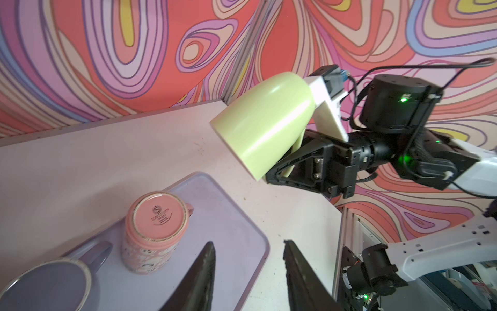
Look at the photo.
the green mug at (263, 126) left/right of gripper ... Right.
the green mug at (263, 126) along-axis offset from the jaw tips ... 9.7 cm.
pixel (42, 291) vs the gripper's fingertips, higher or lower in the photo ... Lower.
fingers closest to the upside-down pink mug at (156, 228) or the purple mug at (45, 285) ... The upside-down pink mug.
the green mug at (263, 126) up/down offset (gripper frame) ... 3.4 cm up.
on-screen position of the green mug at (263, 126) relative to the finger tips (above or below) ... Above.
